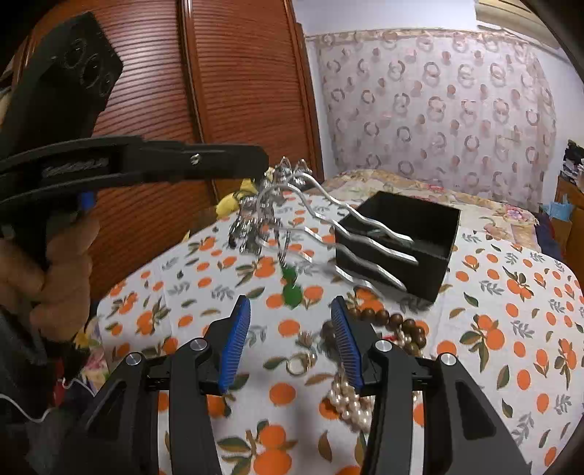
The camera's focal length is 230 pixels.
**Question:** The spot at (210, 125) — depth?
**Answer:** 76.9 cm

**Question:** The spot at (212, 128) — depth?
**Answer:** 78.0 cm

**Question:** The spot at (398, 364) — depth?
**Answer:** 6.3 cm

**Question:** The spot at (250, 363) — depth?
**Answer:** 17.7 cm

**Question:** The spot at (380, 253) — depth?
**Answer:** 21.5 cm

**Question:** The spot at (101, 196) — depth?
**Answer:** 54.4 cm

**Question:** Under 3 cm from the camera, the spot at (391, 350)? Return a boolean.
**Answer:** false

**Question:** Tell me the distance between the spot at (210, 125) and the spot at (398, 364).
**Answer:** 95.2 cm

